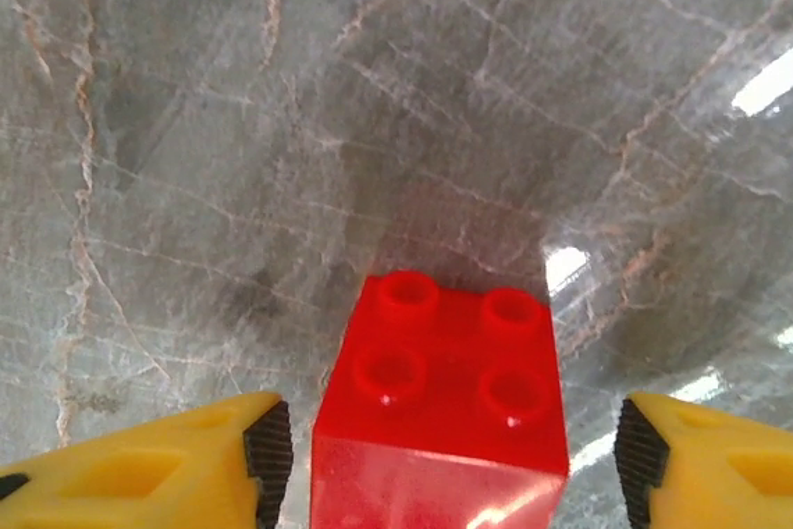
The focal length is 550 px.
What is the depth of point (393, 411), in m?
0.068
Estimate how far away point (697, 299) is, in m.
0.088
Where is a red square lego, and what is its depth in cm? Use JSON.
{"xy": [440, 430], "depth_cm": 6.7}
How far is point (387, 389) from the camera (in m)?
0.068
